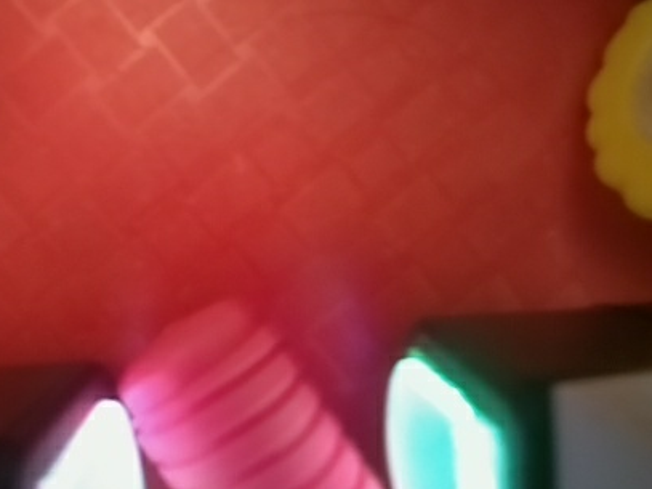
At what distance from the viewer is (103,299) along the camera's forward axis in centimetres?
6.7

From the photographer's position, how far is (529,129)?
77 millimetres

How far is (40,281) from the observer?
0.214 ft

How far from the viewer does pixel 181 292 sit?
0.069m

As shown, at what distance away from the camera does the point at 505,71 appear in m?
0.075

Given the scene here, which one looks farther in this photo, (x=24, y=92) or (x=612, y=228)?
(x=612, y=228)

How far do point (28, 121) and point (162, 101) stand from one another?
0.017m

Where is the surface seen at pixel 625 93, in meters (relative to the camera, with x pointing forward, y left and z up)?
(0.074, -0.041, 0.020)

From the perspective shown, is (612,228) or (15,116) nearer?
(15,116)

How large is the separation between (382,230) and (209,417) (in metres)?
0.033

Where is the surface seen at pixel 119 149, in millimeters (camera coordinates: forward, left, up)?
(65, 26, 12)

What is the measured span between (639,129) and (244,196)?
0.053 m

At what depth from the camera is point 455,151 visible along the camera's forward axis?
0.245ft

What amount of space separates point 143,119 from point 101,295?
0.078ft

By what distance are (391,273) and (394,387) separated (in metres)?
0.016

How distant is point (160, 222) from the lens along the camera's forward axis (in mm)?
67

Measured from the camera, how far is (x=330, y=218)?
0.072 m

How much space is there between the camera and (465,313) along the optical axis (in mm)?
78

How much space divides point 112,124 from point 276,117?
0.021 metres

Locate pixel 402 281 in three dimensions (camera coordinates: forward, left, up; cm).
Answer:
(7.6, -1.1, -0.5)
